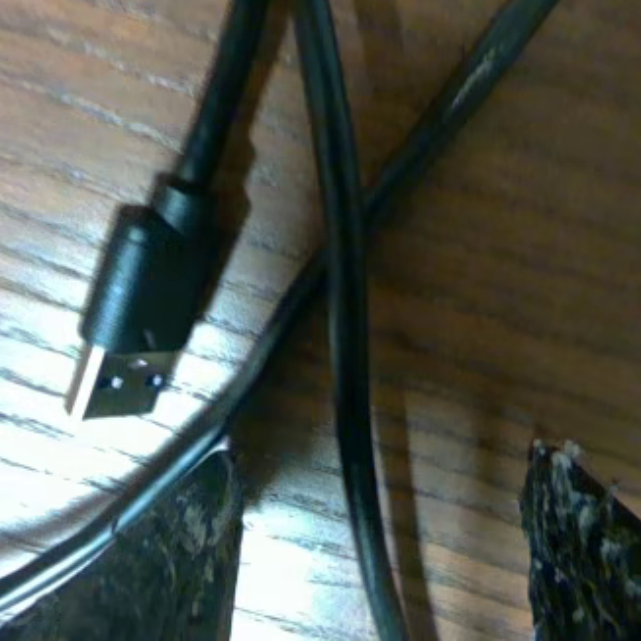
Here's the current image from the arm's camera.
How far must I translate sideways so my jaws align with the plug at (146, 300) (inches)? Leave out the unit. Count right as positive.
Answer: -1.1
